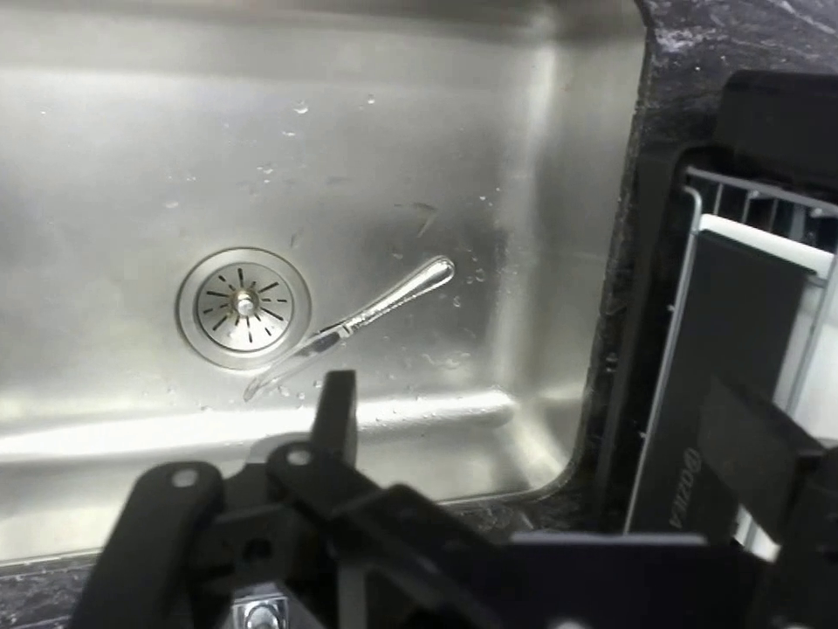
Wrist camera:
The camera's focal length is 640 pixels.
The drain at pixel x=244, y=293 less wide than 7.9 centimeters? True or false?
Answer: False
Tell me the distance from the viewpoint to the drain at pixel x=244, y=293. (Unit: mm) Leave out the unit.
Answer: 557
